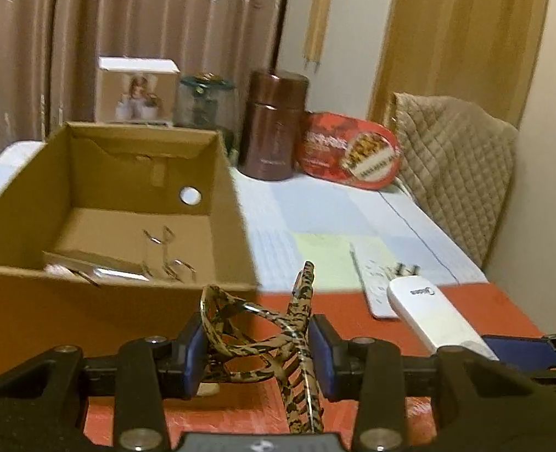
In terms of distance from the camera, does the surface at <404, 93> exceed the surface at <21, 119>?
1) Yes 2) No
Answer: 2
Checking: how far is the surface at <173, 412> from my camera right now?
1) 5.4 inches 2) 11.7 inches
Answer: 2
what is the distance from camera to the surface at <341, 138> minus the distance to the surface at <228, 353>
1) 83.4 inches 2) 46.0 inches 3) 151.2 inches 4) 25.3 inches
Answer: 4
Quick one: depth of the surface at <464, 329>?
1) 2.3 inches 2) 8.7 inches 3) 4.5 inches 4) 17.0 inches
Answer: 2
